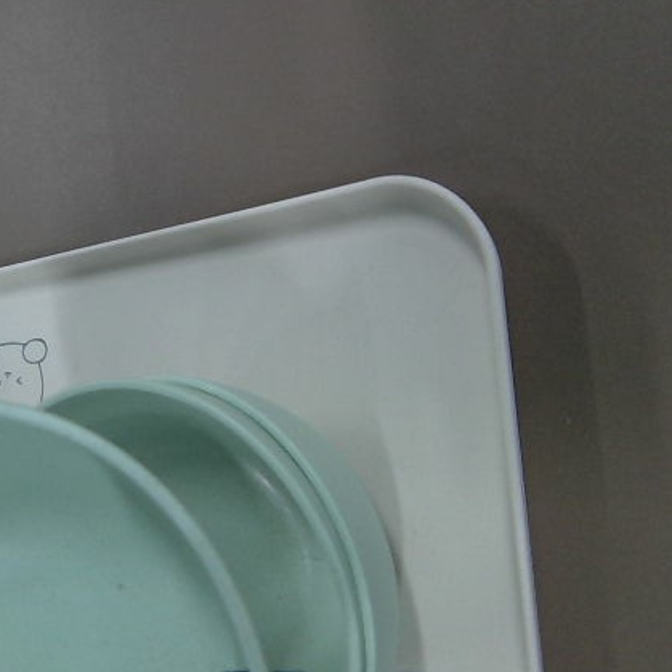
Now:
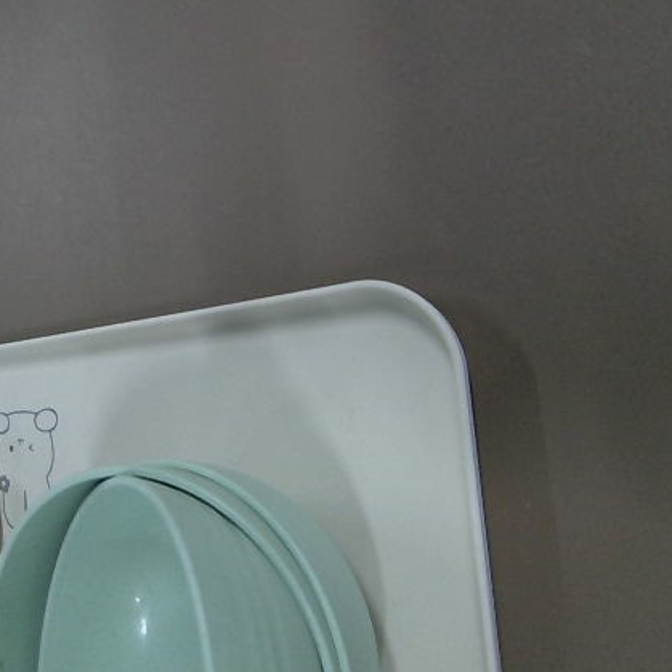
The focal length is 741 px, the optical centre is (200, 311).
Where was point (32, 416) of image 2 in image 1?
[20, 347]
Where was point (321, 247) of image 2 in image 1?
[334, 145]
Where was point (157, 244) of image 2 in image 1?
[153, 154]
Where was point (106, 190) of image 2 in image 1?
[97, 98]
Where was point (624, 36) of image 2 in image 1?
out of view
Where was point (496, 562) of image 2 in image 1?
[530, 483]
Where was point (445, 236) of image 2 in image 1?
[476, 123]
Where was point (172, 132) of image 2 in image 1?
[168, 29]
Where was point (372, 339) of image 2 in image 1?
[392, 243]
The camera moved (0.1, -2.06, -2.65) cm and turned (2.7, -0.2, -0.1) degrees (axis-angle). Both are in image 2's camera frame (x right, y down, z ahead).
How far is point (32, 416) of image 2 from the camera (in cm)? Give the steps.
In image 1: (20, 347)
Lens distortion: small
With the camera's turn undone = (20, 347) rotated by (-2.7, 0.2, 0.1) degrees = (22, 382)
Parallax in y = 382 - 416 = -34 px
Pixels from centre = 382 - 311 = 71 px
Depth = (focal length · move down - pixels from centre · move ahead) / parallax = (741 · (-2.06) - 71 · (-2.65)) / (-34) = (-1526.46 - (-188.15)) / (-34) = -1338.31 / (-34) = 39.4 cm
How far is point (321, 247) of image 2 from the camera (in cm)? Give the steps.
In image 1: (334, 145)
Lens distortion: small
With the camera's turn undone = (334, 145) rotated by (-2.7, 0.2, 0.1) degrees = (336, 181)
Parallax in y = 181 - 247 = -66 px
Pixels from centre = 181 - 311 = -130 px
Depth = (focal length · move down - pixels from centre · move ahead) / parallax = (741 · (-2.06) - (-130) · (-2.65)) / (-66) = (-1526.46 - 344.5) / (-66) = -1870.96 / (-66) = 28.3 cm
